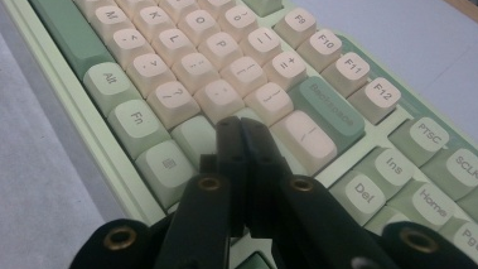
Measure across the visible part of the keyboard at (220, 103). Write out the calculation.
Real size ≈ 19.8 cm
Opposite edges: (50, 82), (462, 135)
Size in pixels = √((462 − 50)² + (135 − 82)²) = 415 px
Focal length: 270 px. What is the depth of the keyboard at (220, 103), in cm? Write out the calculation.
Distance from the camera = focal length × real size / size in pixels = 270 × 19.8 / 415 = 12.9 cm
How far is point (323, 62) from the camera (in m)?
0.138
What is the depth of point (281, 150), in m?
0.114
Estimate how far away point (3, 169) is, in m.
0.116
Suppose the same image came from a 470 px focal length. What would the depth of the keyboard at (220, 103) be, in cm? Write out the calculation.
Distance from the camera = focal length × real size / size in pixels = 470 × 19.8 / 415 = 22.4 cm
